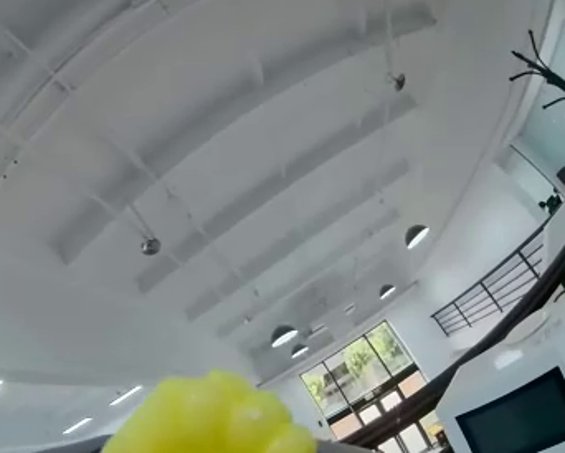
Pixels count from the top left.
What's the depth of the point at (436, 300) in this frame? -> ~6.95 m
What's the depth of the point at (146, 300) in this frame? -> ~3.31 m
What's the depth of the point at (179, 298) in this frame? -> ~3.95 m
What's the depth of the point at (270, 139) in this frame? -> ~3.22 m
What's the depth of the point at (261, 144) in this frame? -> ~3.19 m
